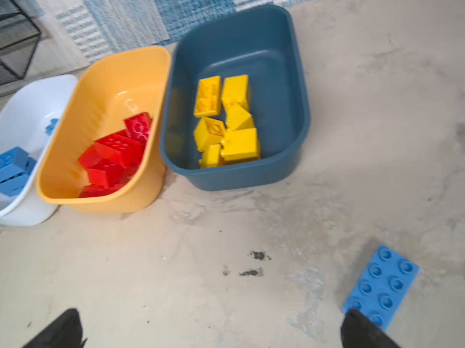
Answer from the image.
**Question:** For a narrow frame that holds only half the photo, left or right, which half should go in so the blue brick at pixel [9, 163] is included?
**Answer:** left

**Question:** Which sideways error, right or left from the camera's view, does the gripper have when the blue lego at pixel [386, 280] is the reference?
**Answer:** left

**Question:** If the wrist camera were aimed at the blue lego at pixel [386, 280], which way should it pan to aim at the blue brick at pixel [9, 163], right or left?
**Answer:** left

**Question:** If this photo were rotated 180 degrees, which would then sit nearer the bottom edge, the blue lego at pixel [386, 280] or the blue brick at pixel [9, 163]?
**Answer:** the blue brick

